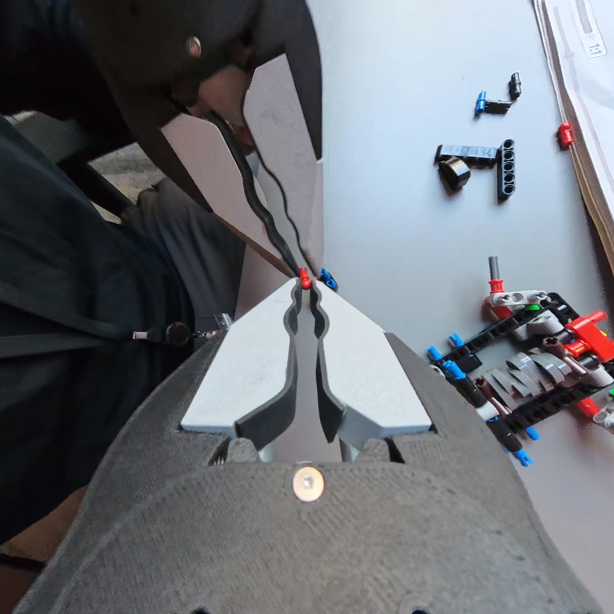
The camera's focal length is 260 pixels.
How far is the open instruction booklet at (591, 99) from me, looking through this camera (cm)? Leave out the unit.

16.4

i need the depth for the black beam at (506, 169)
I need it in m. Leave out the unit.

0.174

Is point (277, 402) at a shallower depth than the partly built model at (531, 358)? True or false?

True.

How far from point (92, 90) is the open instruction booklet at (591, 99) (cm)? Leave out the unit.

42.9

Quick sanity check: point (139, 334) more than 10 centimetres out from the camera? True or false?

True.

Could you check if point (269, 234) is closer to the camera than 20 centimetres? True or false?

True.

